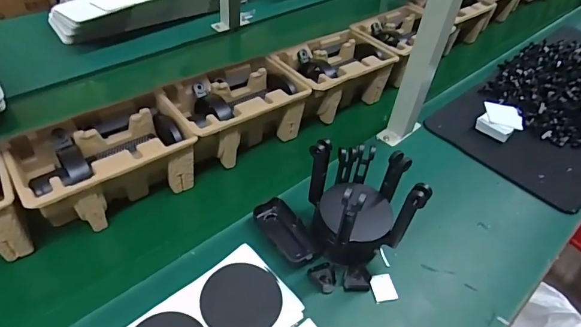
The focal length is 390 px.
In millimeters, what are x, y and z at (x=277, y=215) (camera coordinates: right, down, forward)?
(-19, 79, 592)

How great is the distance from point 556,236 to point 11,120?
98.9 cm

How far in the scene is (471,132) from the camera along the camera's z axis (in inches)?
31.22

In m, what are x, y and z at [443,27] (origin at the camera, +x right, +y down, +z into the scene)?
(0.235, -0.208, 0.605)

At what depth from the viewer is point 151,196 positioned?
0.622 meters

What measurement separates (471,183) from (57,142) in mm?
663

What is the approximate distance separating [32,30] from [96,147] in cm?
59.4

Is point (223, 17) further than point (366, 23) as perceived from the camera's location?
Yes

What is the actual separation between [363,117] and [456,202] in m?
0.278

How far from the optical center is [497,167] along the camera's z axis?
74.2 centimetres

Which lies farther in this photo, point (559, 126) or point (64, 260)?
point (559, 126)

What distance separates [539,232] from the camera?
0.608 metres

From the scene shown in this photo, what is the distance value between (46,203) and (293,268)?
0.317m

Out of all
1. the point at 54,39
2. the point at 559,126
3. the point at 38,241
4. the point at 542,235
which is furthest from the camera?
the point at 54,39

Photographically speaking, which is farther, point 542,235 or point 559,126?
point 559,126

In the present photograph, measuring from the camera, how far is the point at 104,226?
1.851ft

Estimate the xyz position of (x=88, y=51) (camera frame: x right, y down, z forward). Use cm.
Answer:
(-48.8, -27.0, 95.4)

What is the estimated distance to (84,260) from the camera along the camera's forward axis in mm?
551

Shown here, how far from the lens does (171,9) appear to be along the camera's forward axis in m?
1.036

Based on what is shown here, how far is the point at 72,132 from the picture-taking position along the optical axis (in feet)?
1.834

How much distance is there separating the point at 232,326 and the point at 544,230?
1.624 feet

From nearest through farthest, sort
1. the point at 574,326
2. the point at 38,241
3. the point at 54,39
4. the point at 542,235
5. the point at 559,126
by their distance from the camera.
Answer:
the point at 38,241 → the point at 542,235 → the point at 574,326 → the point at 559,126 → the point at 54,39

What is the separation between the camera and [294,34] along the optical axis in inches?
52.40
